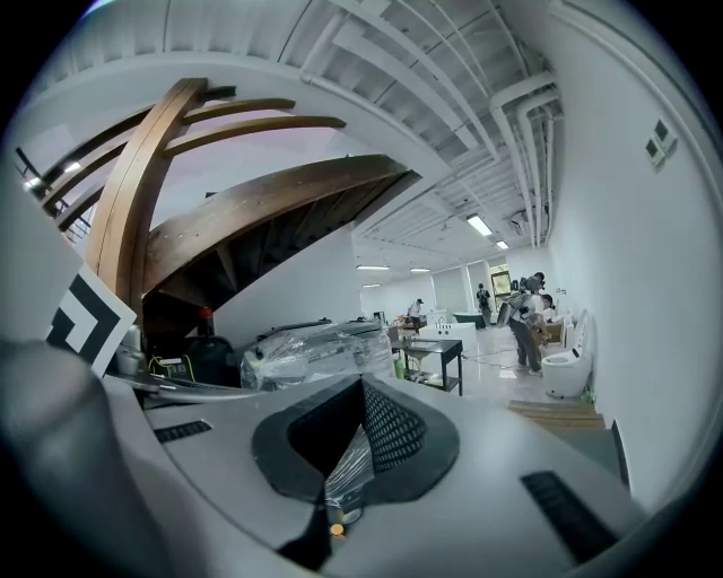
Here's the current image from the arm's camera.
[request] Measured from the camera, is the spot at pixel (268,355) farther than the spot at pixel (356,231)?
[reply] nope
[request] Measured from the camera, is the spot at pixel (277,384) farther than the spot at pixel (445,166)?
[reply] nope
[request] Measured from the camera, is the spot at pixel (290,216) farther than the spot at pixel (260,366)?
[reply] yep
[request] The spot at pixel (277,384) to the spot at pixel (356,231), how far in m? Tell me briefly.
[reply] It's about 2.420 m.
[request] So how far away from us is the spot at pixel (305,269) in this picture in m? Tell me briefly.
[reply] Its depth is about 1.990 m.
